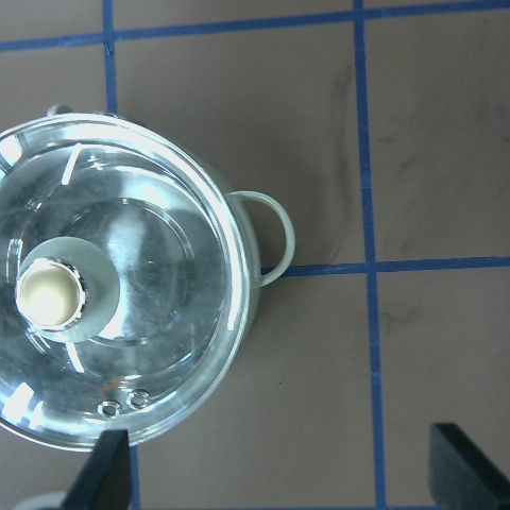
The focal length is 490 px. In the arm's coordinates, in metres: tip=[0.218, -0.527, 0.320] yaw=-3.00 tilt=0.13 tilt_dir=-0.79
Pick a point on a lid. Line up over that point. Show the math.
Lid: pixel (86, 270)
Spot straight below the gripper: (279, 318)
Error right in the picture ≈ -0.120 m
Error up in the picture ≈ 0.052 m
Picture right, in the arm's axes = (cos(yaw), sin(yaw)) = (cos(-3.00), sin(-3.00)) = (-0.990, -0.141)
Picture up, in the arm's axes = (-sin(yaw), cos(yaw)) = (0.141, -0.990)
Move = error right * picture right + error up * picture up = -0.120 * (-0.990, -0.141) + 0.052 * (0.141, -0.990) = (0.126, -0.035) m
New position = tip + move = (0.218, -0.527) + (0.126, -0.035) = (0.344, -0.562) m
Distance to move = sqrt(0.126^2 + (-0.035)^2) = 0.131 m
Lined up before moving (within 0.02 m)? 0.131 >= 0.02, so no
